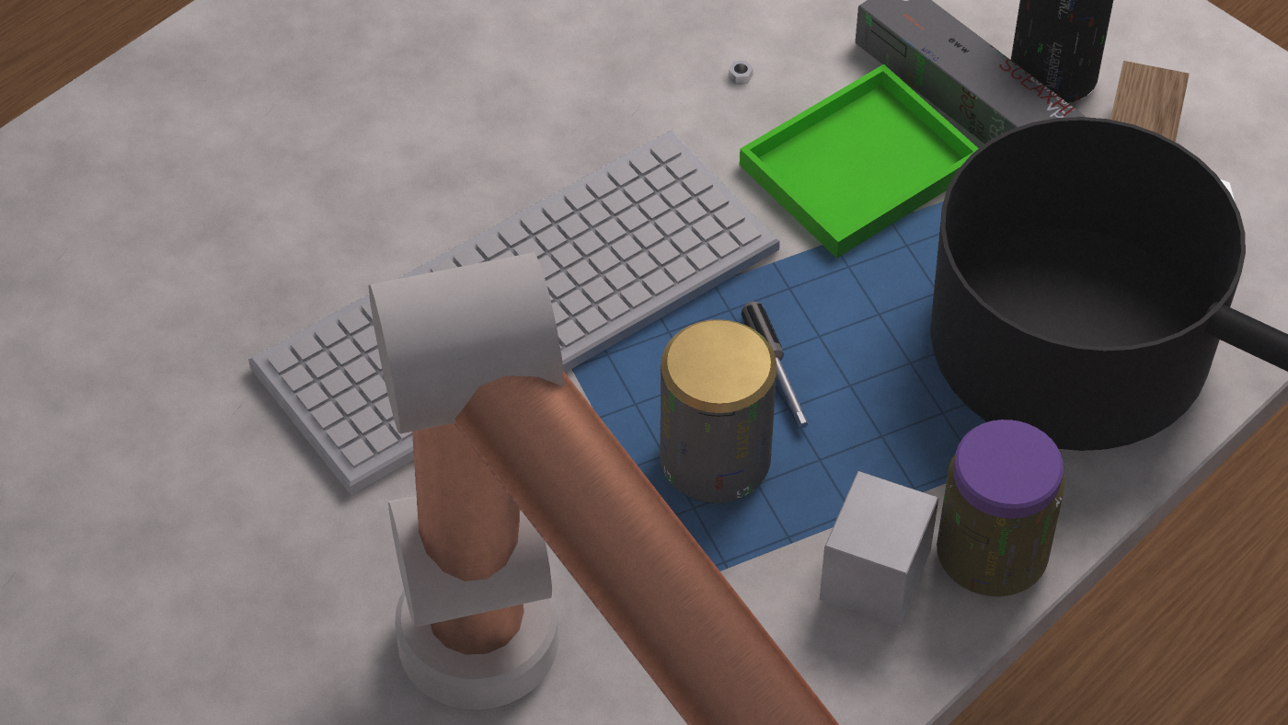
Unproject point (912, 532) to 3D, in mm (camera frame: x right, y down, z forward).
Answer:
(168, 107, 1684)

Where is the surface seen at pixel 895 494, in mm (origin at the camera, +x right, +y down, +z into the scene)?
(160, 84, 1701)

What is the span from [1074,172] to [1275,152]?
0.19m

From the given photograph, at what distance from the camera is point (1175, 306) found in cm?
186.7

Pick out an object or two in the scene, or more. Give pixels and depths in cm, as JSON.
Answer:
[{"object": "screwdriver", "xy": [765, 327], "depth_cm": 184.1}, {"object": "pot", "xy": [1088, 277], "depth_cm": 188.3}]

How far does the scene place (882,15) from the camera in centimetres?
198.5

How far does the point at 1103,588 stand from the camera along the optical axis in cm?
256.7

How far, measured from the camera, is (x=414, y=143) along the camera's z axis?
77.35 inches

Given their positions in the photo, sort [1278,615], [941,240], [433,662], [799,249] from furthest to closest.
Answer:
[1278,615]
[799,249]
[941,240]
[433,662]

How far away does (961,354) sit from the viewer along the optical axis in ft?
5.87

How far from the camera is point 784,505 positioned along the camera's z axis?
5.815 feet

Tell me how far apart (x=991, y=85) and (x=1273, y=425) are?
2.858 feet

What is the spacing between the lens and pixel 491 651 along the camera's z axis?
1.67 metres

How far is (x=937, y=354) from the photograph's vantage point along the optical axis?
1839 mm

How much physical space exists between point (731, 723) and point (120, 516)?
59.9 centimetres

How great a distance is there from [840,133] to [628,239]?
191 mm

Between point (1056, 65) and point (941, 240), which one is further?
point (1056, 65)
